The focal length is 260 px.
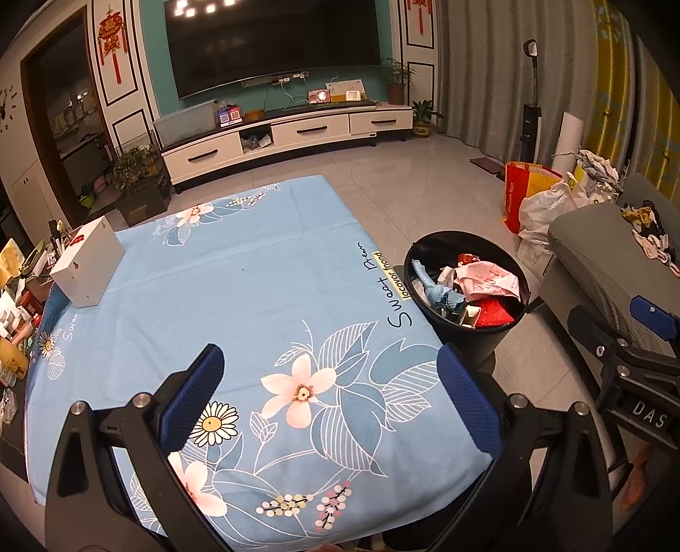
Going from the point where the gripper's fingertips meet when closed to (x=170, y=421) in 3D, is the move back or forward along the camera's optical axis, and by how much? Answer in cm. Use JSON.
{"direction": "back", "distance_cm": 7.1}

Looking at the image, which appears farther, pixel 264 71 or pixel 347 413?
pixel 264 71

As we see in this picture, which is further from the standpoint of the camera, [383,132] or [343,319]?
[383,132]

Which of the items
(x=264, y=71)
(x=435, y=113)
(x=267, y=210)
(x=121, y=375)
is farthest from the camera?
(x=435, y=113)

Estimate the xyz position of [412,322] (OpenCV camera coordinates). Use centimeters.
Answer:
(11.1, 6.7, 33.2)

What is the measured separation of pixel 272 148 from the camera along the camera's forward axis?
1.79 m

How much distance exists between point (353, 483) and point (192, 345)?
0.28 m

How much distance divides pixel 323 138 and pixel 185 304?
72.57 inches

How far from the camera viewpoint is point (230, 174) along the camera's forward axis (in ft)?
6.04

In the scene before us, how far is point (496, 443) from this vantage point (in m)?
0.05

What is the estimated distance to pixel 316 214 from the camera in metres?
0.54

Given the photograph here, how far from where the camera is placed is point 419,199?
135.9 cm

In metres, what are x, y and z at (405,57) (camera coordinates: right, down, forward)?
(0.710, -1.998, 1.740)

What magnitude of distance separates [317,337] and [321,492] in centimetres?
19.5

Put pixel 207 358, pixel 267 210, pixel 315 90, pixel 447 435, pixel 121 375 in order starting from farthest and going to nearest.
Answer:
pixel 315 90
pixel 267 210
pixel 121 375
pixel 447 435
pixel 207 358

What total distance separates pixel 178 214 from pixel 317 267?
1.481 feet

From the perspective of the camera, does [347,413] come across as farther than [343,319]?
No

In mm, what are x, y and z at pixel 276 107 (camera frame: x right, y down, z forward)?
(-433, -1356, 1812)

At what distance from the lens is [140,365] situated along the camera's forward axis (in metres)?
0.30

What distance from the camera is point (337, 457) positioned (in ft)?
0.72

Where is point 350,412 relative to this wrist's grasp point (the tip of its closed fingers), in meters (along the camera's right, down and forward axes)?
(0.023, 0.119, 0.126)

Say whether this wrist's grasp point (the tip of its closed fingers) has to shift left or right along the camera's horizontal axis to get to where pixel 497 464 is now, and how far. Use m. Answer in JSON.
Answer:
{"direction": "right", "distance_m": 0.042}

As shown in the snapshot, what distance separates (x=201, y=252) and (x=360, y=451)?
1.473 ft

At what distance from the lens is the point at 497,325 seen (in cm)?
34.3

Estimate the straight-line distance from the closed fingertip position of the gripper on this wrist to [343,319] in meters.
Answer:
0.22

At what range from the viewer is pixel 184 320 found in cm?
36.2

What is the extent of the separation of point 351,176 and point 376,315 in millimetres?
1438
